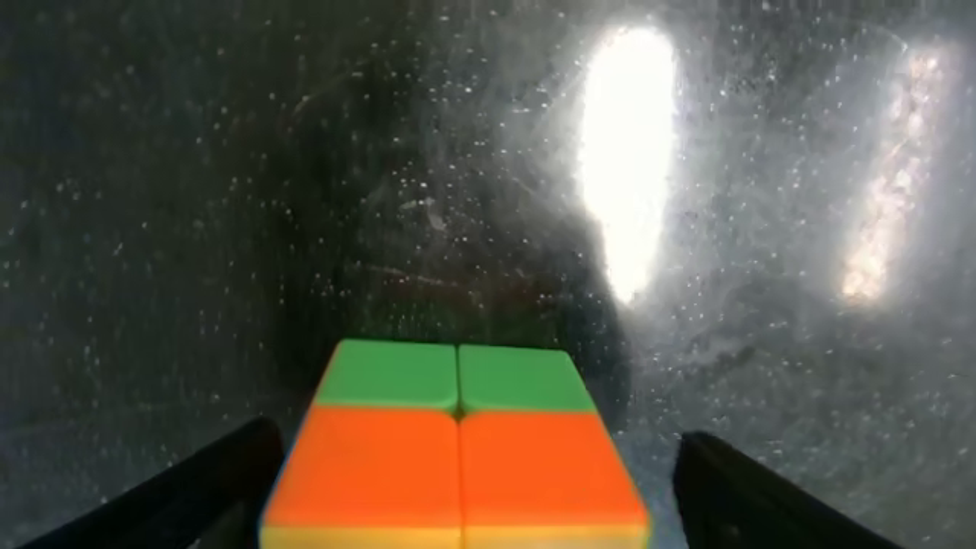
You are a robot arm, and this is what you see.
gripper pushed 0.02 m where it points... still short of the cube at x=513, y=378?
No

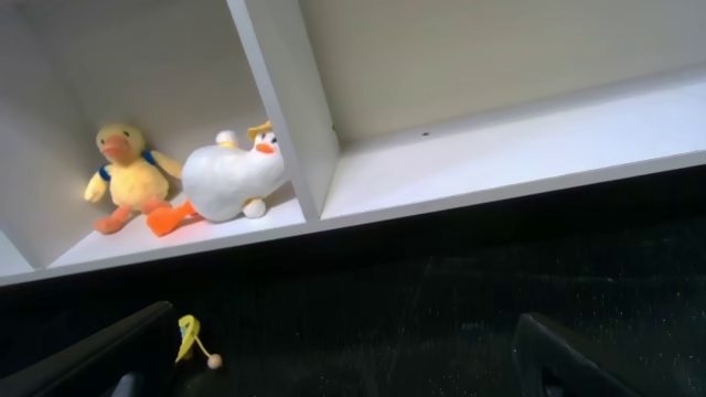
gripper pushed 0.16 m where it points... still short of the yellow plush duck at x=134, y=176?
Yes

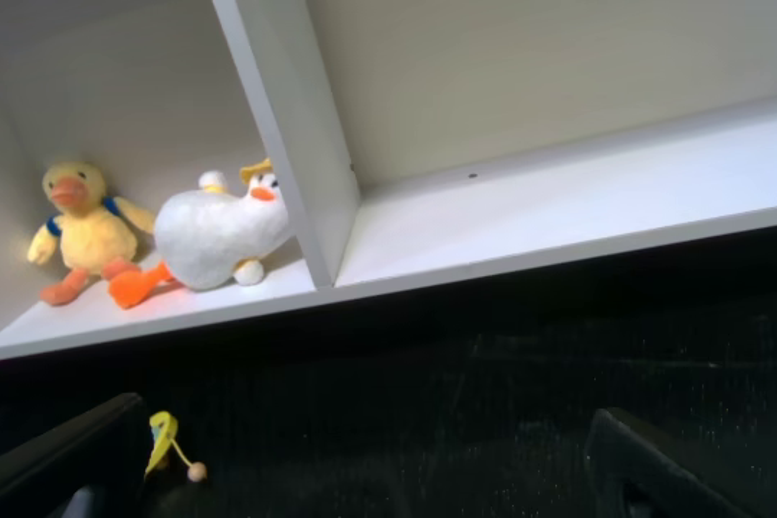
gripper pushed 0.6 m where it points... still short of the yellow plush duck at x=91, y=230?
No

